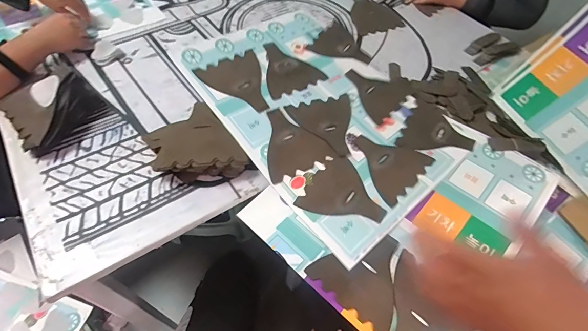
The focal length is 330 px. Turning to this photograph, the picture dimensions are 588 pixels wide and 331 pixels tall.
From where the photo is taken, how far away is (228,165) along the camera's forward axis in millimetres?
583

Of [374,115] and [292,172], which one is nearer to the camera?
[292,172]

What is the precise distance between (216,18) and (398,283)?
2.629ft

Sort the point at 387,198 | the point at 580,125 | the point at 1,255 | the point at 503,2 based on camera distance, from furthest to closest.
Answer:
the point at 503,2
the point at 1,255
the point at 580,125
the point at 387,198

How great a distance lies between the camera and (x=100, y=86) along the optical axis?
2.357 feet

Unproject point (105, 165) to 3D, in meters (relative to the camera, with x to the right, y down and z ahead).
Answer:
(-0.354, 0.000, 0.611)

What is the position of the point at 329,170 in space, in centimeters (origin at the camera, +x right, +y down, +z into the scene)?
(6.7, 0.9, 61.7)

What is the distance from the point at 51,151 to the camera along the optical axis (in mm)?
621

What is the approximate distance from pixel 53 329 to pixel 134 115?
49.7 centimetres

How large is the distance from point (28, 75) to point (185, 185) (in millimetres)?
482

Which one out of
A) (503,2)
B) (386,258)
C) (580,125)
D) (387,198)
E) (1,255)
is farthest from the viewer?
(503,2)

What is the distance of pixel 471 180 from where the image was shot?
0.631m

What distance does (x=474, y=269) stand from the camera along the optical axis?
0.902 ft

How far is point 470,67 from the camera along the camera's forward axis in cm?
86.2

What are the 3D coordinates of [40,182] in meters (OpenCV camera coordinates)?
(-0.457, 0.030, 0.587)

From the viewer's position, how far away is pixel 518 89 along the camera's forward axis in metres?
0.755

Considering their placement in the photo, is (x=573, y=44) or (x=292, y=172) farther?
(x=573, y=44)

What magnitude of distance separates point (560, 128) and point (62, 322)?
114.7 cm

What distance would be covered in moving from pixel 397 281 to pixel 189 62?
0.557m

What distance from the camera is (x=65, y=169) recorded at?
0.604m

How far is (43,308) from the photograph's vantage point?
0.734m

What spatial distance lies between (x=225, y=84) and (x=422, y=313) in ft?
1.753

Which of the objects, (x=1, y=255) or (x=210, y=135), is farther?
(x=1, y=255)
